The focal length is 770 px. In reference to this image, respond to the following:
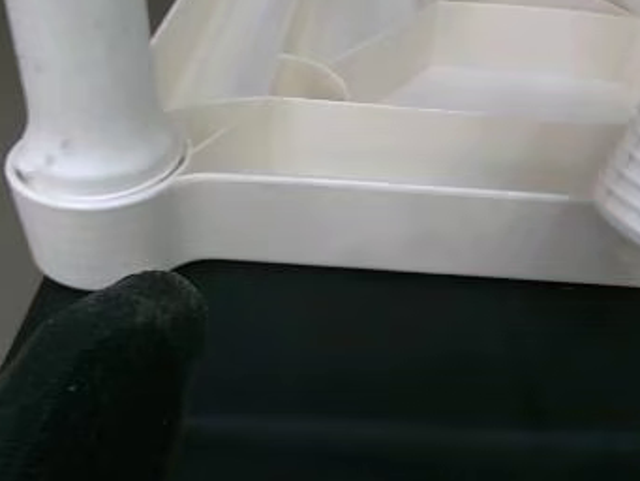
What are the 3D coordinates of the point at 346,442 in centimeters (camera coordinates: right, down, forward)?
(0.7, 5.3, 20.5)

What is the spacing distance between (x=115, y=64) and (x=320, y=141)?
82 millimetres

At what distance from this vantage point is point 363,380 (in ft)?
0.704

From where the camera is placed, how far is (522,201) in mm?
217

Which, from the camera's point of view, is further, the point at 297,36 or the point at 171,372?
the point at 297,36

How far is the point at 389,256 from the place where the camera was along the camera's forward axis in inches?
9.14

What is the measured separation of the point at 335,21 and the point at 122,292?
0.310 meters

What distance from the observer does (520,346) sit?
0.738 feet

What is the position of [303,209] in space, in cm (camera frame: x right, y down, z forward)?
(-0.4, -0.9, 22.2)

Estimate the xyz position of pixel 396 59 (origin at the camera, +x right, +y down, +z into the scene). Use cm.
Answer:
(3.4, -7.9, 32.8)

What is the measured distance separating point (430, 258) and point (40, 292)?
0.114 metres

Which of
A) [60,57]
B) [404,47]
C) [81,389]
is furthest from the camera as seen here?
[404,47]

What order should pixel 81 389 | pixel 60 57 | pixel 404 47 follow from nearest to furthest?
pixel 81 389 → pixel 60 57 → pixel 404 47

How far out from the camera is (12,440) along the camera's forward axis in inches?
2.61

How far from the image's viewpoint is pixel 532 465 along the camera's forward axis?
0.679 ft

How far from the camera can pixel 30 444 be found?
0.066 meters

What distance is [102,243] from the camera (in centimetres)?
20.8

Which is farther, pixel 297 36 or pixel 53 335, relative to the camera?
pixel 297 36

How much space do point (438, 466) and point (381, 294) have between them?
5.5 cm

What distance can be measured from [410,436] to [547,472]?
0.128 ft

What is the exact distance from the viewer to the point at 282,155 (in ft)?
0.840

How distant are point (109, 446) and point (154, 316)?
17 millimetres
